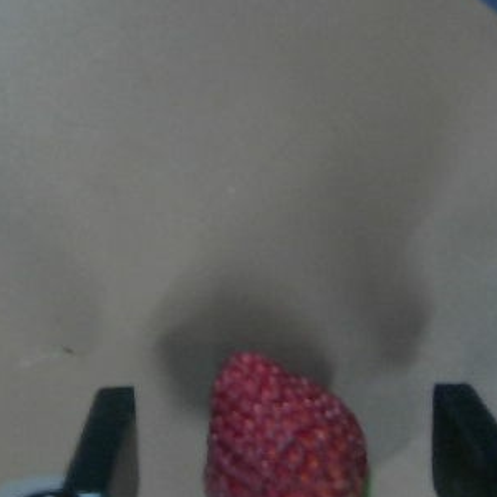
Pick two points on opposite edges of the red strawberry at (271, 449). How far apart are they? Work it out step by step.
Actual size ≈ 3.0 cm
Opposite edges: (209, 443), (365, 459)
Size in the image = √((365 − 209)² + (459 − 443)²) = 157 px
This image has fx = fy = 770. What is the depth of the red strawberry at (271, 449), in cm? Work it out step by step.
Distance = focal length × actual size / size in the image = 770 × 3.0 / 157 = 14.7 cm
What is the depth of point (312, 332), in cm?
15.6
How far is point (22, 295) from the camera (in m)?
0.155
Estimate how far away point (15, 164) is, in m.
0.144
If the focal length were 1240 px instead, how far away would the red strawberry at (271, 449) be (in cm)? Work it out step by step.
Distance = focal length × actual size / size in the image = 1240 × 3.0 / 157 = 23.7 cm
